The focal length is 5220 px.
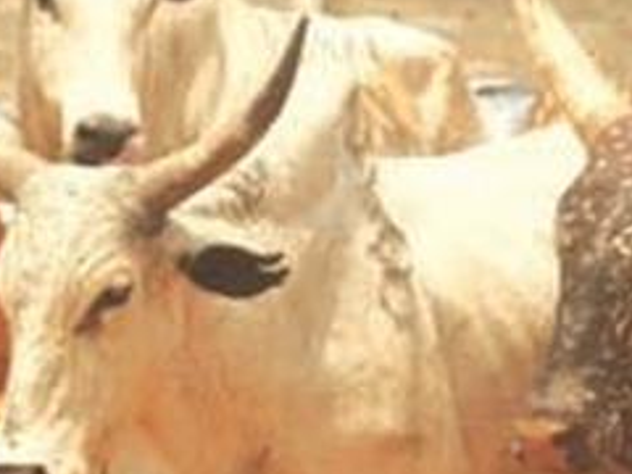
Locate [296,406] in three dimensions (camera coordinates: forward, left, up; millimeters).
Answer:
(10116, 38, -329)

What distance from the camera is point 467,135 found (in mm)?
12797

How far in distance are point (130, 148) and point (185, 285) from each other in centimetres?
135

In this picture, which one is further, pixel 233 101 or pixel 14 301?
pixel 233 101

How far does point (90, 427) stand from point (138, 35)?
6.68 feet

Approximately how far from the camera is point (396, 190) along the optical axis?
10867mm

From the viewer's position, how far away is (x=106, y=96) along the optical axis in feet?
37.0

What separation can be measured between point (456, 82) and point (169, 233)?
3056 mm

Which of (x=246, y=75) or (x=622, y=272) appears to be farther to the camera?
(x=246, y=75)

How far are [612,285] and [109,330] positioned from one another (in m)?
0.99

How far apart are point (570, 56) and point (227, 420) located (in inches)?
39.9

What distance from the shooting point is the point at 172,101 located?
11.8m

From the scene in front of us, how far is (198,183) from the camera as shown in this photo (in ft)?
32.4

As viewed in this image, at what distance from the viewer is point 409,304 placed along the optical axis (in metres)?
10.4

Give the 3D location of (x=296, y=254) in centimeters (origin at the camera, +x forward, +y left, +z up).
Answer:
(1018, 4, -3)

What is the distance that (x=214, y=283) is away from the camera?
32.0 feet

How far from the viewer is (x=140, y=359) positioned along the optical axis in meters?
9.87

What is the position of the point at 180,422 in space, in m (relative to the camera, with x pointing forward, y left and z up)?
(10.05, 0.26, -0.36)

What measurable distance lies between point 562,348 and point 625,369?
0.12 metres

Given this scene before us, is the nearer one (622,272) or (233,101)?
(622,272)

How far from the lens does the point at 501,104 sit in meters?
23.9
